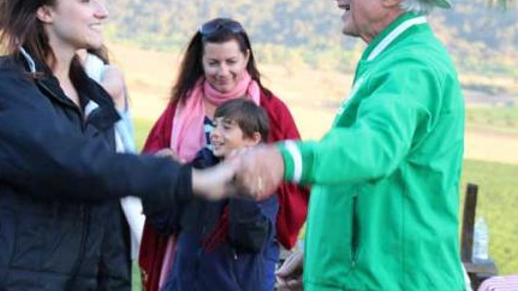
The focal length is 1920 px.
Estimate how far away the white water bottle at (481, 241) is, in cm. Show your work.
Opposite edges: (480, 216), (480, 260)
Actual span: about 27.0 cm
Span in the image = 260 - 216 = 44 px
Distance from the camera = focal length * actual span / span in the image = 1920 * 27.0 / 44 = 1178.2 cm
